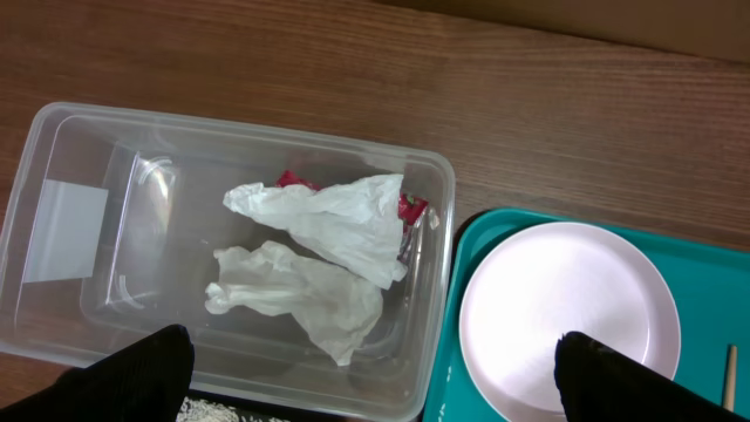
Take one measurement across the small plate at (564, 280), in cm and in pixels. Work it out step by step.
Actual size ≈ 18.4 cm
Edges: (463, 356), (662, 279)
Apparent size = √((662 - 463)² + (356 - 279)²) = 213 px
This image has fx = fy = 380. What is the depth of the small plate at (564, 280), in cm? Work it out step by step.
Distance from the camera = focal length · actual size / apparent size = 380 · 18.4 / 213 = 32.8 cm
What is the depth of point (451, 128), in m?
0.371
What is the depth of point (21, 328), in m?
0.290
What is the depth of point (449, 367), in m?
0.350
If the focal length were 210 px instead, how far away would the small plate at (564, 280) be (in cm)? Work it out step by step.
Distance from the camera = focal length · actual size / apparent size = 210 · 18.4 / 213 = 18.1 cm
